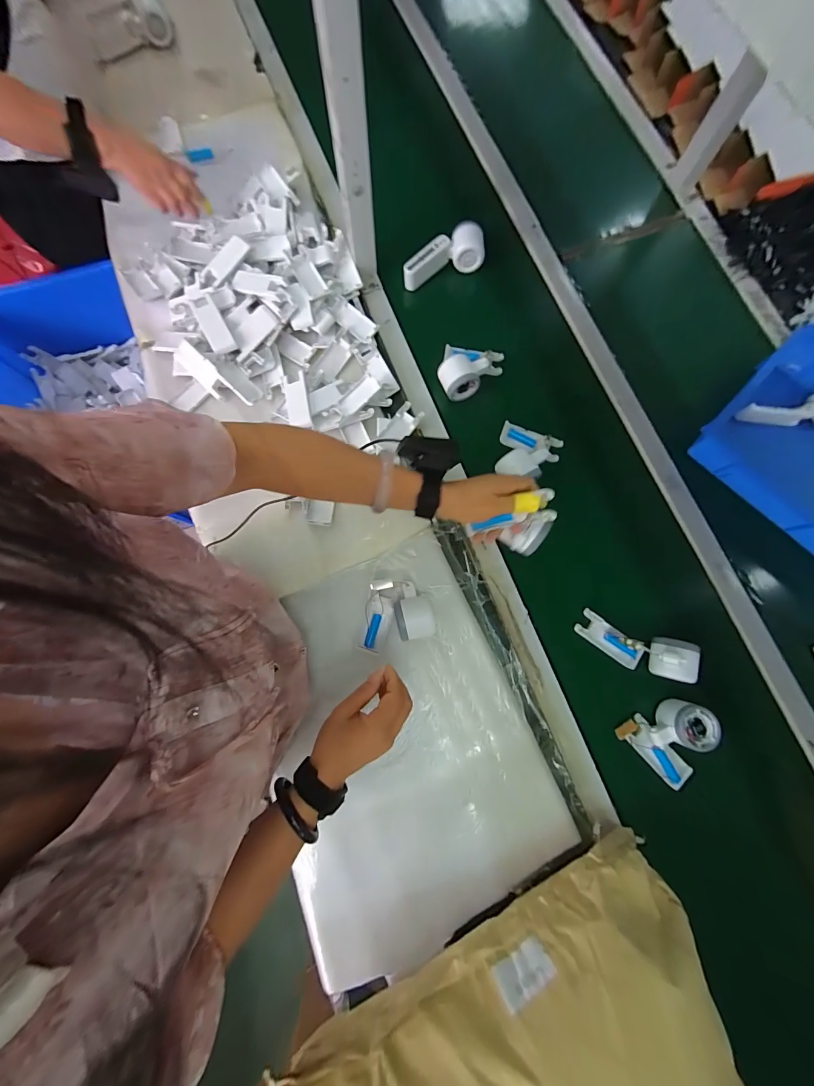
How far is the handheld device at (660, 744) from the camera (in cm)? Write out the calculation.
Opposite edges: (617, 726), (683, 787)
Actual size ≈ 12.7 cm
Size in pixels = √((683 − 617)² + (787 − 726)²) = 90 px
Focal length ≈ 360 px
Depth = focal length × actual size ÷ size in pixels = 360 × 12.7 ÷ 90 = 50.8 cm
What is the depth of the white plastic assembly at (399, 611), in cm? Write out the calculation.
Opposite edges: (366, 616), (434, 617)
Actual size ≈ 10.4 cm
Size in pixels = √((434 − 366)² + (617 − 616)²) = 68 px
Depth = focal length × actual size ÷ size in pixels = 360 × 10.4 ÷ 68 = 55.1 cm
